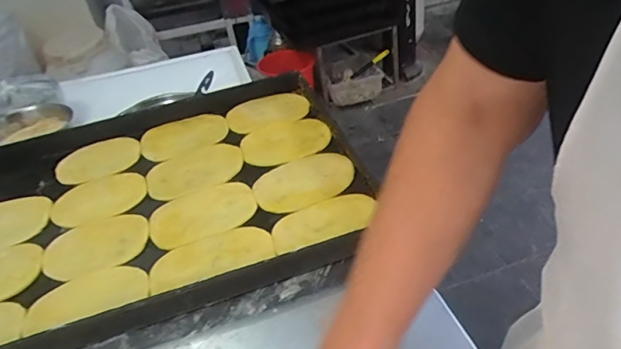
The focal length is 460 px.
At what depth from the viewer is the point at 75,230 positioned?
1.992 ft

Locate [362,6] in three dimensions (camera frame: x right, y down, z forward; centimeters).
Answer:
(22.4, -73.1, 200.1)

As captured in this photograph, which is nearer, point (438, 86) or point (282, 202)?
point (438, 86)

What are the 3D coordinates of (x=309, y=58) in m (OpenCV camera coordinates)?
(-0.007, -0.591, 2.351)

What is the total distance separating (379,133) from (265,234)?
1754mm

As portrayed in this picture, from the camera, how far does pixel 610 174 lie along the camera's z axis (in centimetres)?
20.3

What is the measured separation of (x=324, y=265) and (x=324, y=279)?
1.8 cm

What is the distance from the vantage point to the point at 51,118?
34.09 inches

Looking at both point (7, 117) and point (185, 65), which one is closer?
point (7, 117)

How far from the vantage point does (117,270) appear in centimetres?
55.0

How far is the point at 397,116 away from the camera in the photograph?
91.67 inches

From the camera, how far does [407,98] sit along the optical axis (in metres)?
2.40

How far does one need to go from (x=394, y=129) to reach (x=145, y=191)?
5.728ft

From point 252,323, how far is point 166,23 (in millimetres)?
1975

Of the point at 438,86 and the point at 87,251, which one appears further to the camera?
the point at 87,251

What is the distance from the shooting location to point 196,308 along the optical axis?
0.50m

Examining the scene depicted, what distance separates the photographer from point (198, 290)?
18.95 inches

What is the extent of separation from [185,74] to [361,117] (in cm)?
120.7

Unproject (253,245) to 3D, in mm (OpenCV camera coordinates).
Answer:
(-69, 86, 559)

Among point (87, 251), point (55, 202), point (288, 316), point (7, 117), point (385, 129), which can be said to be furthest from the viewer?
point (385, 129)

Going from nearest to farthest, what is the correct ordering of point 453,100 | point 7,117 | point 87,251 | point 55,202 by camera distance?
point 453,100 < point 87,251 < point 55,202 < point 7,117

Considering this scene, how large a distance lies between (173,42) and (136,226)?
1887 mm

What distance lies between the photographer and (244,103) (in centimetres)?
80.6
